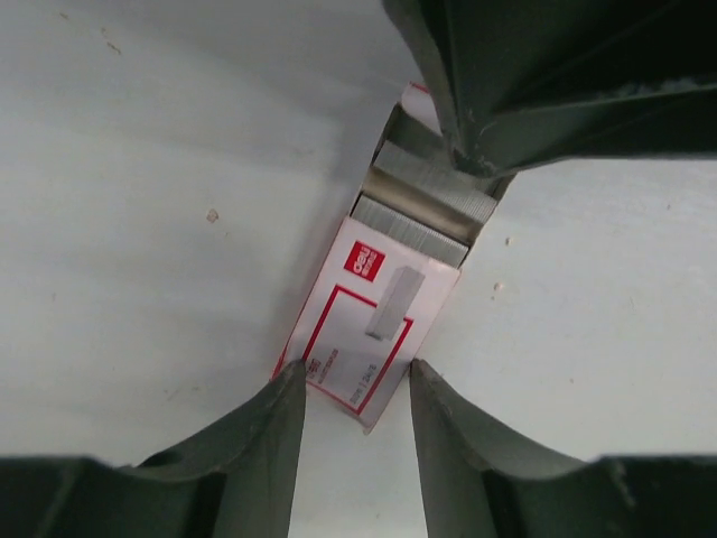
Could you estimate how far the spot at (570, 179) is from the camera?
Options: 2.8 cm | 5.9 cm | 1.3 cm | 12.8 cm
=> 12.8 cm
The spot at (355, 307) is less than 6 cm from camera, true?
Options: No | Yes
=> No
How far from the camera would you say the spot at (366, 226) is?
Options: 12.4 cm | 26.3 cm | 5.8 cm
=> 12.4 cm
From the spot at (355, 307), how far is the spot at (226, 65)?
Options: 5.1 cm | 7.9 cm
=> 7.9 cm
